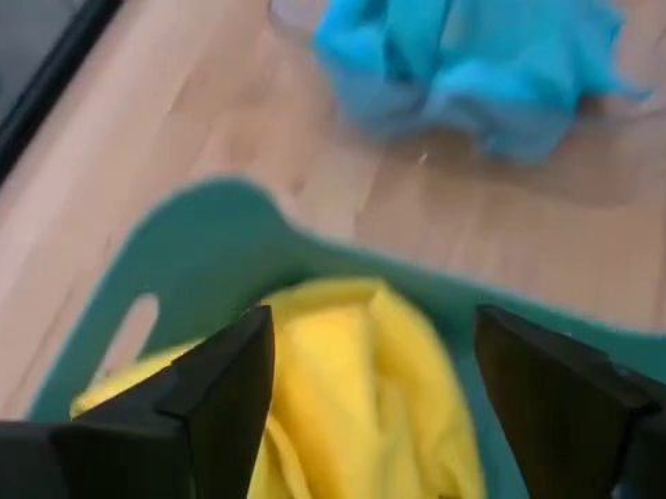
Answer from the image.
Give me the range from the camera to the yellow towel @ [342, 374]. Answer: approximately 19.3 centimetres
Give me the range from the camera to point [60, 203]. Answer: approximately 36.5 centimetres
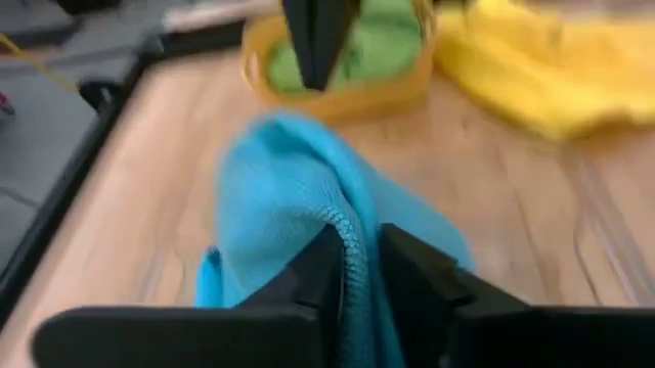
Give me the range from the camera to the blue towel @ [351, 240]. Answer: approximately 9.3 centimetres
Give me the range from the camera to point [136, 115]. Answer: approximately 47.0 centimetres
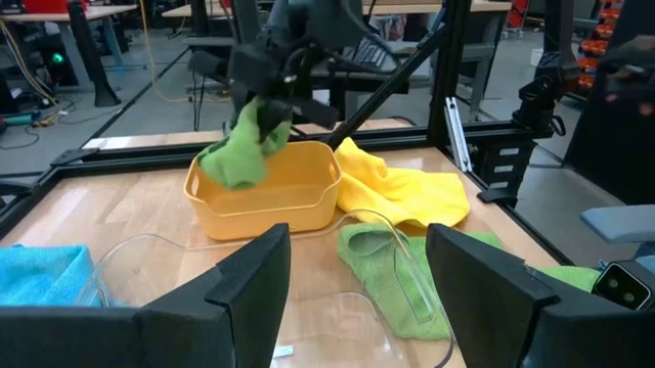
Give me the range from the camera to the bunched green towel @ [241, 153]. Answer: approximately 40.4 centimetres
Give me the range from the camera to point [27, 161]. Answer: approximately 244.1 centimetres
